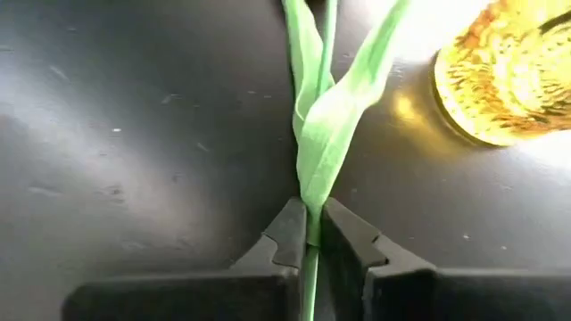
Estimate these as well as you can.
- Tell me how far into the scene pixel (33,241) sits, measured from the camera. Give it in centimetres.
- 9.5 cm.
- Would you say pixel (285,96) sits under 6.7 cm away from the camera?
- No.
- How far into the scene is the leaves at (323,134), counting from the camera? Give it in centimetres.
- Roughly 10.7 cm from the viewpoint.
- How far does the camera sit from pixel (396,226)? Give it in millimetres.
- Estimated at 118 mm.
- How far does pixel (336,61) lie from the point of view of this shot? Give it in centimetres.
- The depth is 12.7 cm.
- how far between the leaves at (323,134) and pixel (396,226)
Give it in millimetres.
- About 49 mm.
